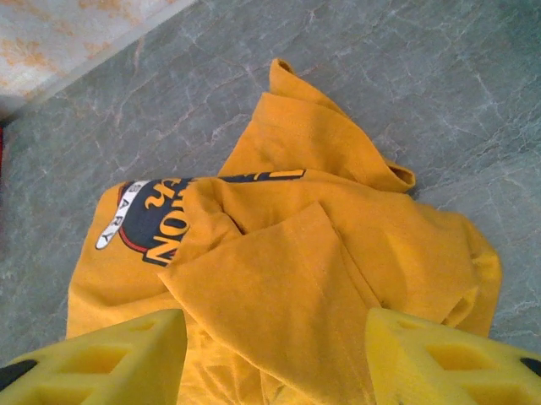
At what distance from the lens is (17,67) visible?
1.399 feet

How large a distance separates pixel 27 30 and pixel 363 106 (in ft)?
1.31

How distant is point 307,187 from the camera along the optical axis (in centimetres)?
18.9

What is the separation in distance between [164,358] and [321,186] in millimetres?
131

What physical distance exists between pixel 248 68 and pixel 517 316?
26.0 centimetres

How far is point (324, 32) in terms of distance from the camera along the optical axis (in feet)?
0.85

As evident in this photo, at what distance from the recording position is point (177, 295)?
16.7cm

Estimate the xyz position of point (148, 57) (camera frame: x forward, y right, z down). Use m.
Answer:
(0.352, -0.135, -0.153)

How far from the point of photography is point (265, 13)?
289 mm

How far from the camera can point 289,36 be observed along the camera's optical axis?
0.897ft

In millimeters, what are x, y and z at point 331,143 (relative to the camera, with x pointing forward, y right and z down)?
(209, 36, -35)

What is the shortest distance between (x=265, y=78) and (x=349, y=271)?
7.24 inches

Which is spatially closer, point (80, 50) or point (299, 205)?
point (299, 205)

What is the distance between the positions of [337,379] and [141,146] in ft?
0.92

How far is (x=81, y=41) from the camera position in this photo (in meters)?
0.40

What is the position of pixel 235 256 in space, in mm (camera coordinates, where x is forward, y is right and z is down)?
(170, -20, 29)

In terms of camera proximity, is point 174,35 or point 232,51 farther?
point 174,35

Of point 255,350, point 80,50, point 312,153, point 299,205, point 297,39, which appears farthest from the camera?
point 80,50

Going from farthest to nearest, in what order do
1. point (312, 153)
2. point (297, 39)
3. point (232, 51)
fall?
point (232, 51) → point (297, 39) → point (312, 153)

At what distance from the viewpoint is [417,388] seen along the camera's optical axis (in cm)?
6.1

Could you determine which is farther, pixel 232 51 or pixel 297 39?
pixel 232 51

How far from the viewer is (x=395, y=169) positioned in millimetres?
208

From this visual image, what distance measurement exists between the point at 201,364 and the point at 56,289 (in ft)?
0.84
